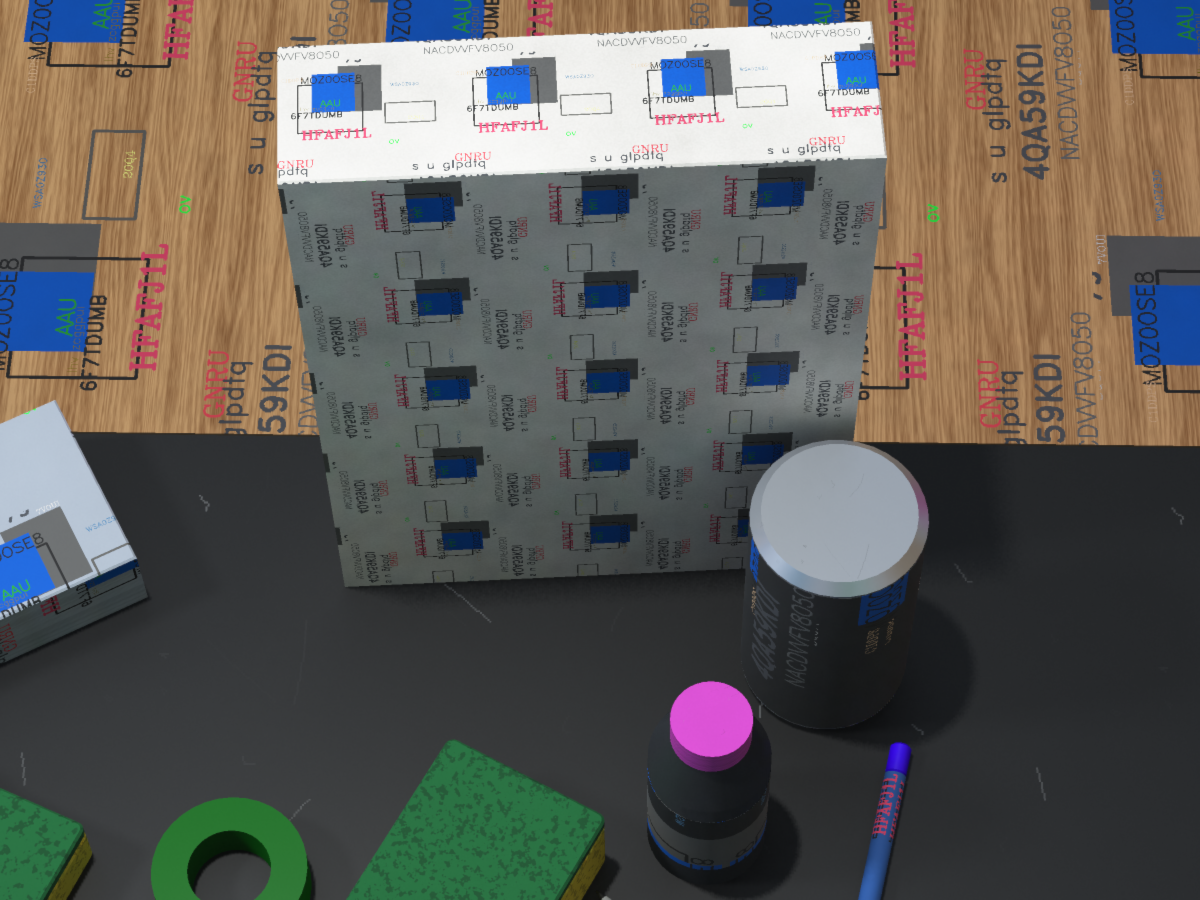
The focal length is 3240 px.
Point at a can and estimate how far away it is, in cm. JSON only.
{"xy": [831, 582], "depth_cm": 117.5}
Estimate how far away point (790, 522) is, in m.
1.187
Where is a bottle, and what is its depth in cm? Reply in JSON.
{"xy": [708, 785], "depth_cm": 117.9}
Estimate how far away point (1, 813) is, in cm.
123.6
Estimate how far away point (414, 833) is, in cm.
121.6
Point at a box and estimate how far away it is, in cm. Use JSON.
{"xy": [576, 287], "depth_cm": 112.5}
